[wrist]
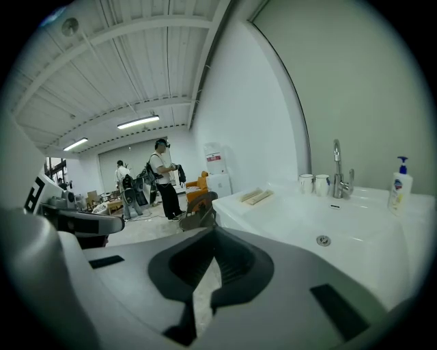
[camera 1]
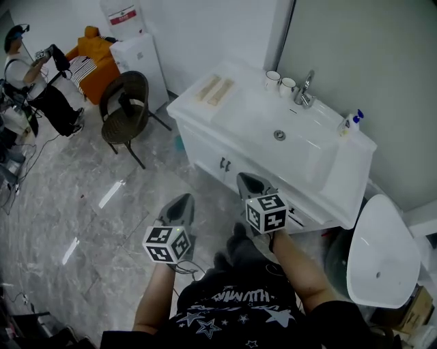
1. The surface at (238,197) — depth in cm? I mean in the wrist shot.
63.3
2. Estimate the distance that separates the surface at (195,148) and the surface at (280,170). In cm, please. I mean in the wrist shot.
348.7
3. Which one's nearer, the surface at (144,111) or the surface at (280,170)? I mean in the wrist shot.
surface at (280,170)
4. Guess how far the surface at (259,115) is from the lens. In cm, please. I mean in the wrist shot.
74.5
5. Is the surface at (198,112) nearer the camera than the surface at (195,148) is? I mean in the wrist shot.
yes
